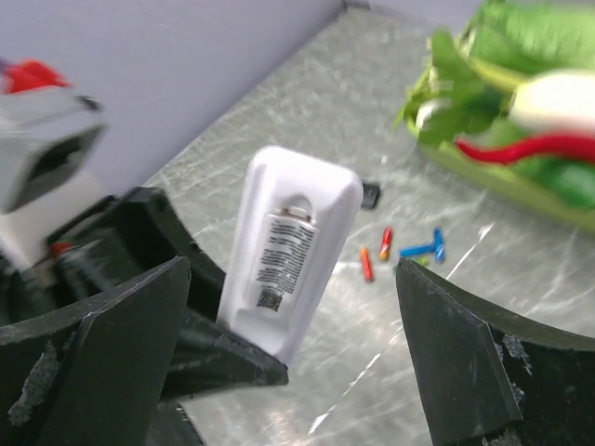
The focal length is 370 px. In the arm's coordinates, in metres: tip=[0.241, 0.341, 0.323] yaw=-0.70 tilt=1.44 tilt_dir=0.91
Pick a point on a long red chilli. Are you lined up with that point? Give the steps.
Long red chilli: at (569, 146)
Spot straight below the gripper: (305, 283)
Error right in the image: about 0.194 m
Error up in the image: about 0.162 m
Image right, in the arm's axes = (cos(yaw), sin(yaw)) = (cos(-0.70), sin(-0.70)) = (0.765, -0.644)
Image up, in the arm's axes = (-sin(yaw), cos(yaw)) = (0.644, 0.765)
Move = error right * image right + error up * image up = 0.194 * (0.765, -0.644) + 0.162 * (0.644, 0.765) = (0.253, -0.001) m
Goal = tip + move = (0.241, 0.341) + (0.253, -0.001) = (0.494, 0.340) m
Distance to move = sqrt(0.253^2 + (-0.001)^2) = 0.253 m
Lined up (within 0.02 m)? 0.253 >= 0.02, so no
